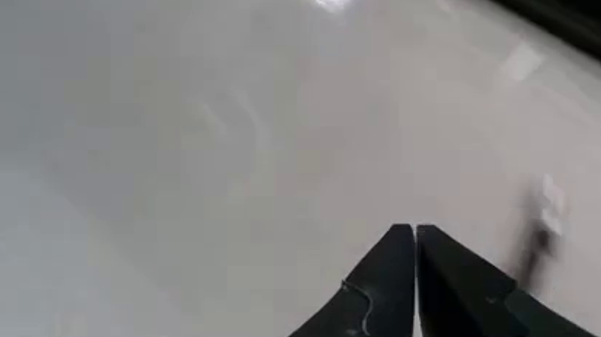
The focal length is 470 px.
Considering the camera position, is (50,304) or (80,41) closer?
(50,304)

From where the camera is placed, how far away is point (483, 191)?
27.3 cm

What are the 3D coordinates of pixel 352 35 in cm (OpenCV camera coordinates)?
(3.9, -9.8, 34.6)

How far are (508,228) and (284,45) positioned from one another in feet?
0.642

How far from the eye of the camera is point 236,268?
25.2cm

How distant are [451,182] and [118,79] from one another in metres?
0.221

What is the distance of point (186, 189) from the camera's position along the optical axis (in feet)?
0.908

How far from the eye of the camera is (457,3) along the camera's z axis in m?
0.368

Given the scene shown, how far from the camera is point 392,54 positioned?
13.20 inches

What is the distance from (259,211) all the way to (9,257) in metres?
0.123

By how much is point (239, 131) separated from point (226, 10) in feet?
0.371

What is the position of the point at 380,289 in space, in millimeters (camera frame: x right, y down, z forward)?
(12, 18, 70)

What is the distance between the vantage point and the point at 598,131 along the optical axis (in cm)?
29.7

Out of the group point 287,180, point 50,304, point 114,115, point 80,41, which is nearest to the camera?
point 50,304

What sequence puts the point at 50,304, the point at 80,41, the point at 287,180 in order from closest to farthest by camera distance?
the point at 50,304 < the point at 287,180 < the point at 80,41

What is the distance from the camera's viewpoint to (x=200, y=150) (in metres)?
0.292

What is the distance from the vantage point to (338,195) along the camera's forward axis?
27.4 centimetres

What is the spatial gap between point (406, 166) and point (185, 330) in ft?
0.491

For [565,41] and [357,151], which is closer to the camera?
[357,151]

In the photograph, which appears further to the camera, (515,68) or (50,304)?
(515,68)

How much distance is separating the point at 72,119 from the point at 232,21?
0.415 ft

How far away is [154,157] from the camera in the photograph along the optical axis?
11.36 inches

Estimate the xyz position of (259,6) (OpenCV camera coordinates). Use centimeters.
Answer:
(-3.0, -12.2, 36.2)
